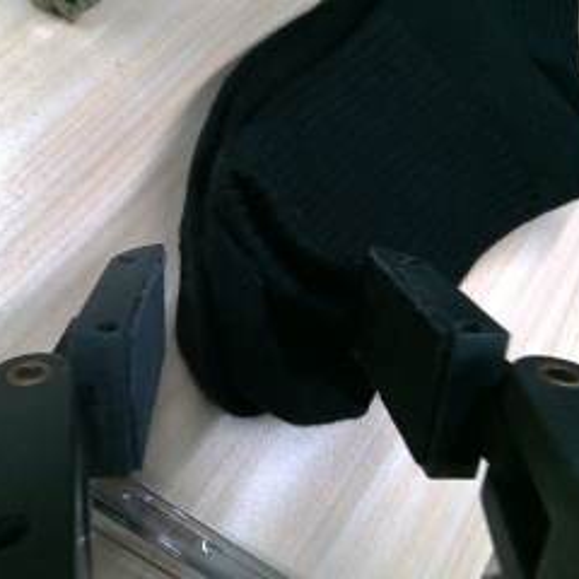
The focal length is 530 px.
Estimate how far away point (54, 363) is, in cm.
7.4
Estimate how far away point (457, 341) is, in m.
0.073
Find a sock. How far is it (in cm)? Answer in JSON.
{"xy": [394, 158], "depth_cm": 13.0}
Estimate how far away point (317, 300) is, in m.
0.111
